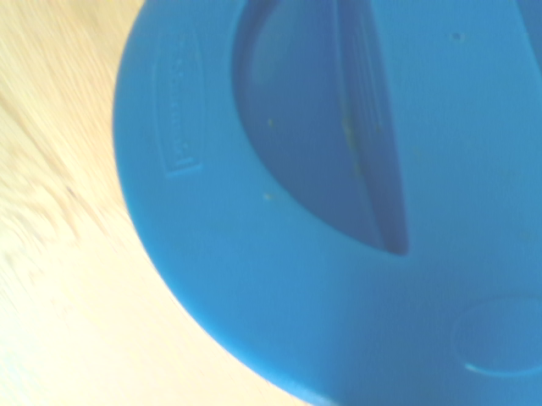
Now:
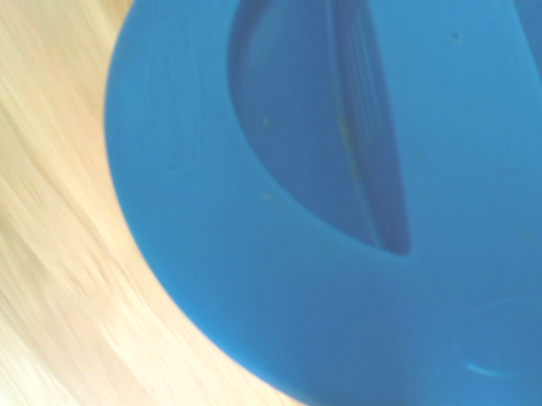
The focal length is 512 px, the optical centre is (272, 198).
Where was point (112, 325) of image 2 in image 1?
[84, 287]
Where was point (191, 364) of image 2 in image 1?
[182, 336]
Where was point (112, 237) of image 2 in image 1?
[89, 183]
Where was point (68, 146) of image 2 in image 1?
[27, 50]
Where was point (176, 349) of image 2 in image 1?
[165, 319]
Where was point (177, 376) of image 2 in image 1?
[163, 347]
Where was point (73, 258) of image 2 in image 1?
[33, 204]
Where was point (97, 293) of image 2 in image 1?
[66, 249]
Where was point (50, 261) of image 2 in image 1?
[1, 206]
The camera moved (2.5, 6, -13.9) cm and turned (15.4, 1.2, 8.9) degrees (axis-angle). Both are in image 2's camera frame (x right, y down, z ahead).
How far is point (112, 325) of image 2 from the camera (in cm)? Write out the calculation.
Same point in image 1: (84, 287)
Lens distortion: small
Corrected for the turn = (84, 287) rotated by (-15.4, -1.2, -8.9) degrees = (82, 474)
Shift in y = 474 - 325 = 149 px
Pixels from centre = 474 - 198 = 276 px
Depth = (focal length · move down - pixels from centre · move ahead) / shift = (512 · 6 - 276 · (-13.9)) / 149 = (3072 - (-3836.4)) / 149 = 6908.4 / 149 = 46.4 cm
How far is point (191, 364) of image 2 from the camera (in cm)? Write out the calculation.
Same point in image 1: (182, 336)
Lens distortion: small
Corrected for the turn = (182, 336) rotated by (-15.4, -1.2, -8.9) degrees = (196, 515)
Shift in y = 515 - 364 = 151 px
Pixels from centre = 515 - 198 = 317 px
Depth = (focal length · move down - pixels from centre · move ahead) / shift = (512 · 6 - 317 · (-13.9)) / 151 = (3072 - (-4406.3)) / 151 = 7478.3 / 151 = 49.5 cm
